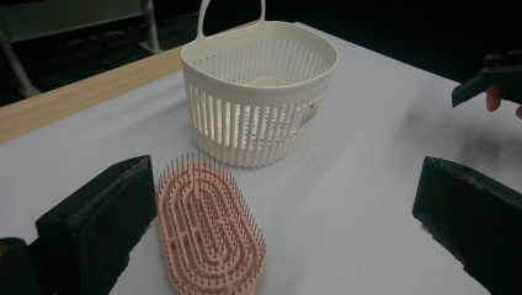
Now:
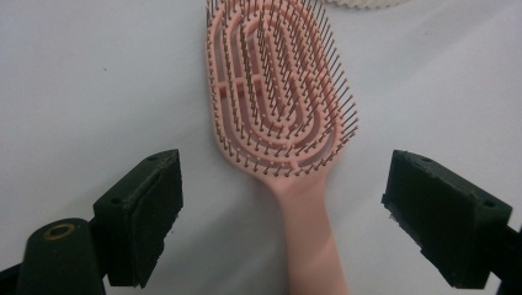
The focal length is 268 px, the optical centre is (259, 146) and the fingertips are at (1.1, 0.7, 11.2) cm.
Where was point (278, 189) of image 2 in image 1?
out of view
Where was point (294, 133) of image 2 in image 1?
[227, 263]
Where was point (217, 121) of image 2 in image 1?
[171, 267]
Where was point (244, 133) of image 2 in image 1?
[191, 272]
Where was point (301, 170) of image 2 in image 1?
[235, 290]
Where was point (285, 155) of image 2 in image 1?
[222, 281]
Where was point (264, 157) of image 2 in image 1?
[207, 287]
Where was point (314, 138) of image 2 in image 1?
[242, 263]
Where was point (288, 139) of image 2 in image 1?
[223, 269]
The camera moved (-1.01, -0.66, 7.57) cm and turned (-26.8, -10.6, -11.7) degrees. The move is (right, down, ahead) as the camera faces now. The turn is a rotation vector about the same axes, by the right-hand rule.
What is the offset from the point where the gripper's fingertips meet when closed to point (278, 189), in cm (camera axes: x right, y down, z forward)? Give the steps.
Same point in image 1: out of view, so can't triangulate
Estimated depth ~ 12.1 cm
Right of the camera = (x - centre x) * depth / focal length = (278 - 259) * 12.1 / 268 = 0.9 cm
Down from the camera = (y - centre y) * depth / focal length = (189 - 146) * 12.1 / 268 = 1.9 cm
From the fingertips = (right, down, depth) - fingertips = (0.9, 1.9, 12.1) - (1.1, 0.7, 11.2) = (-0.2, 1.2, 0.9) cm
Would the fingertips close on that exact spot? maybe
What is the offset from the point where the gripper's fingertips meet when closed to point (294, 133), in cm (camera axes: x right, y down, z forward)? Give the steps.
Same point in image 1: (227, 263)
Lens distortion: small
Corrected for the turn = (227, 263) rotated by (26.8, 10.6, 11.7) degrees = (269, 128)
Shift in x = 269 - 294 = -25 px
Pixels from centre = 269 - 259 = 10 px
Depth = (focal length * move right - pixels from centre * move ahead) / shift = (268 * (-1.01) - 10 * 7.57) / (-25) = (-270.68 - 75.7) / (-25) = -346.38 / (-25) = 13.9 cm
Right of the camera = (x - centre x) * depth / focal length = (294 - 259) * 13.9 / 268 = 1.8 cm
Down from the camera = (y - centre y) * depth / focal length = (133 - 146) * 13.9 / 268 = -0.7 cm
From the fingertips = (right, down, depth) - fingertips = (1.8, -0.7, 13.9) - (1.1, 0.7, 11.2) = (0.7, -1.4, 2.7) cm
Would the fingertips close on that exact spot? no
